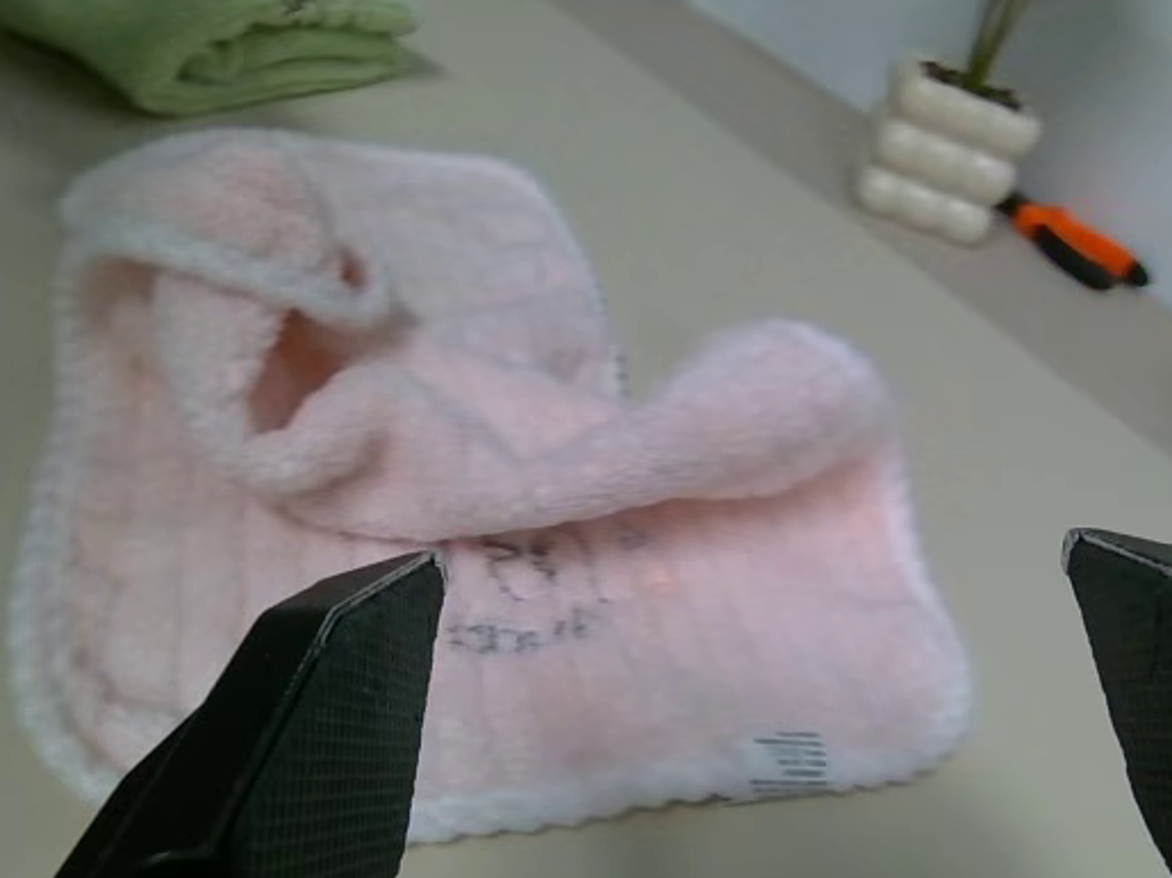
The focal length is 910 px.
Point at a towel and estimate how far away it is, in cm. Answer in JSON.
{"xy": [474, 551], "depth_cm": 22.7}
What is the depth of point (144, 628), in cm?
19.4
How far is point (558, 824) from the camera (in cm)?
18.8
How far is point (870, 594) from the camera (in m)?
0.270
